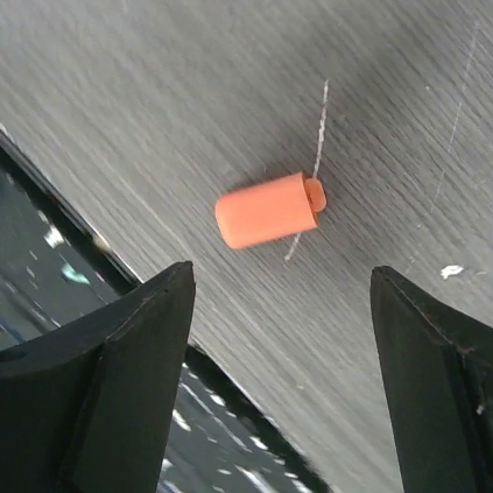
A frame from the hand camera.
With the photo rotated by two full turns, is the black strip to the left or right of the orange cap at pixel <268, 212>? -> left
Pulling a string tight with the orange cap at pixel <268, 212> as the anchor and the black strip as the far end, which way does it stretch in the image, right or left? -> left
